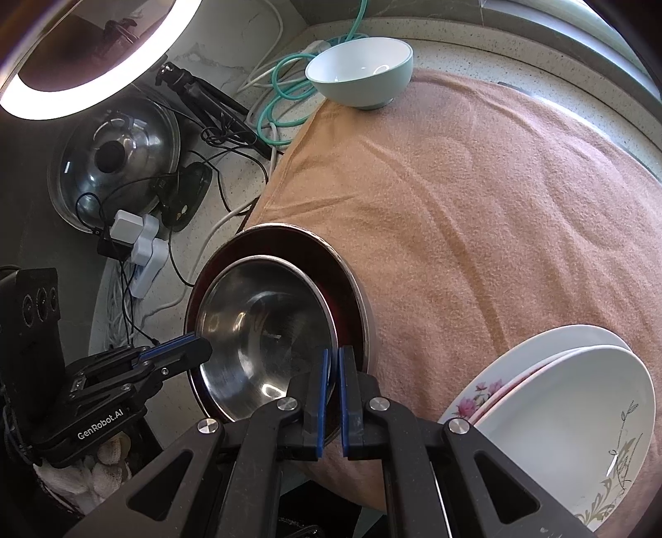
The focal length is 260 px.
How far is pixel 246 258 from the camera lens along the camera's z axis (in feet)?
0.502

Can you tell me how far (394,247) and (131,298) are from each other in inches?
19.99

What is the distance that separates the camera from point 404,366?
171 millimetres

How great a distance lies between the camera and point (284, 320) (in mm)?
175

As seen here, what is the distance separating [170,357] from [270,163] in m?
0.270

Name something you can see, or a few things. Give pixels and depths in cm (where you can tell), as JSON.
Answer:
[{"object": "peach towel", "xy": [455, 206], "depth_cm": 17.3}, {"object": "glass pot lid", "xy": [116, 158]}, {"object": "steel bowl", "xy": [265, 322], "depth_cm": 18.1}, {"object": "lit ring light", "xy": [82, 62]}, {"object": "pale green bowl", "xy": [360, 74]}]

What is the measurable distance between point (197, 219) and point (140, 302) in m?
0.218

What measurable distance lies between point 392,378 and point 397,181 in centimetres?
15.6

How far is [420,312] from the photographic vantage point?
0.174 metres

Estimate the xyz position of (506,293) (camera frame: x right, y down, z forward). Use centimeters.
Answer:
(12.1, 0.4, 14.9)

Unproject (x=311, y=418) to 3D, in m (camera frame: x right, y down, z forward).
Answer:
(-0.007, 0.041, 0.074)

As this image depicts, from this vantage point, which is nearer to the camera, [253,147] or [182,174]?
[253,147]

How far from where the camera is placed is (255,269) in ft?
0.521

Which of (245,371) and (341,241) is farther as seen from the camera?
(341,241)

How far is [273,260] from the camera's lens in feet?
0.473

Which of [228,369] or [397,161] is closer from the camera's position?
[228,369]

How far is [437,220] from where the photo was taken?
6.97 inches

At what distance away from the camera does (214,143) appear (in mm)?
273
